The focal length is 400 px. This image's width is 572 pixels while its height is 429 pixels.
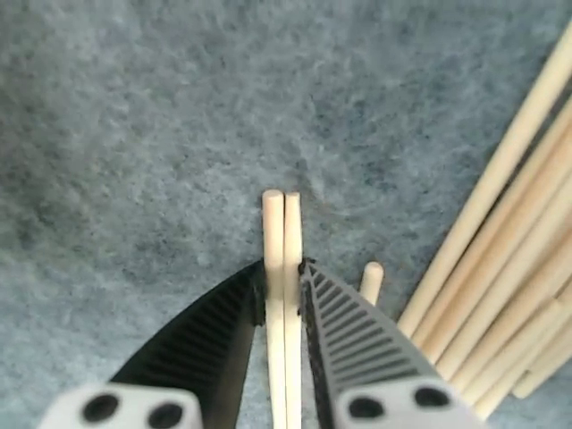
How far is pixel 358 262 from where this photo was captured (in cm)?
11.3

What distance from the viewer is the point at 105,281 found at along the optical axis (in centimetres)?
12.1

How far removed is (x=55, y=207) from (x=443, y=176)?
0.334ft

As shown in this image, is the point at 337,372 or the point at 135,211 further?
the point at 135,211

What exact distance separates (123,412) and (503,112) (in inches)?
3.87

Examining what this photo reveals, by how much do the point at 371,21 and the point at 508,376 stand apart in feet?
0.366

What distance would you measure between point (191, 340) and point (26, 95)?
0.228 feet

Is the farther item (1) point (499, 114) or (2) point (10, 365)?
(2) point (10, 365)

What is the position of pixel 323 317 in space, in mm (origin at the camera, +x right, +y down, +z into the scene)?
(9, 25, 99)

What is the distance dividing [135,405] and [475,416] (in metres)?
0.060

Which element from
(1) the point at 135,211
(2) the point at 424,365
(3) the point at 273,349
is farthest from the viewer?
(3) the point at 273,349

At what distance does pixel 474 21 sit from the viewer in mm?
82

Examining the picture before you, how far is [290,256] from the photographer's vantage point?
0.369ft

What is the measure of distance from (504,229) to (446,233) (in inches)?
0.54

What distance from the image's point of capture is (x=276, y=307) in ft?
0.393

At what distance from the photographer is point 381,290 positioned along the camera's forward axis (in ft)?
0.387

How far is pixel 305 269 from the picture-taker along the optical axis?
11.3 cm

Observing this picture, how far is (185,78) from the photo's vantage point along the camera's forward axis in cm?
9.1

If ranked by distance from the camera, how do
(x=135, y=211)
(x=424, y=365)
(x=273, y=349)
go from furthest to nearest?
(x=273, y=349), (x=135, y=211), (x=424, y=365)

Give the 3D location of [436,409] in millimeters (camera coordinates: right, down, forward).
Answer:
(27, 35, 73)

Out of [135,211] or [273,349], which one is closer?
[135,211]

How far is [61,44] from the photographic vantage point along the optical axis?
89 mm

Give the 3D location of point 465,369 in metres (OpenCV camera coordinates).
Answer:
(0.055, 0.048, 0.125)
